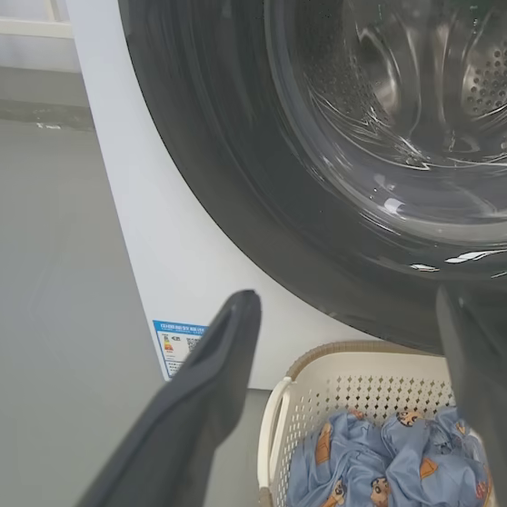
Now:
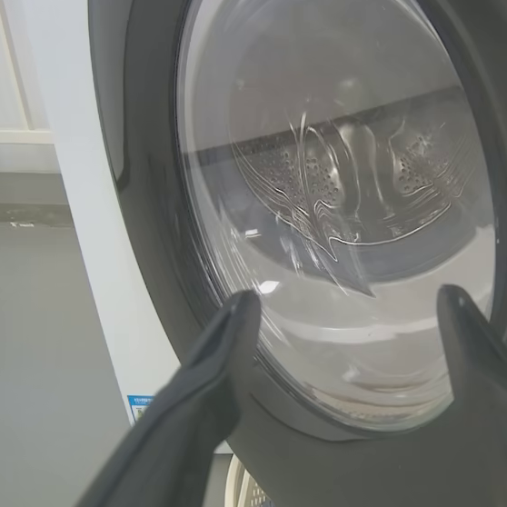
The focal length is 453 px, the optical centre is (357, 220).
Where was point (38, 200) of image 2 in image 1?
[63, 100]
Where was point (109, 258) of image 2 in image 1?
[133, 166]
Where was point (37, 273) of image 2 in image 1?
[63, 178]
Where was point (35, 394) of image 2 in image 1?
[58, 306]
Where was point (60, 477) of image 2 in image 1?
[80, 396]
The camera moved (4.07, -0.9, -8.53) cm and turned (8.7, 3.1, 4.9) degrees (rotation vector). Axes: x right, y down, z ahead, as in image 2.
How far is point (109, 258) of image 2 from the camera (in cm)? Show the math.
In image 1: (133, 166)
Lens distortion: small
Without the rotation = (133, 166) rotated by (-8.7, -3.1, -4.9) degrees = (101, 255)
Parallax in x = 101 - 109 = -8 px, too small to triangulate
Depth by eye ≈ 46.2 cm
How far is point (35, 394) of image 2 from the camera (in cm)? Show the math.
In image 1: (58, 306)
Lens distortion: too large to triangulate
Depth by eye ≈ 69.3 cm
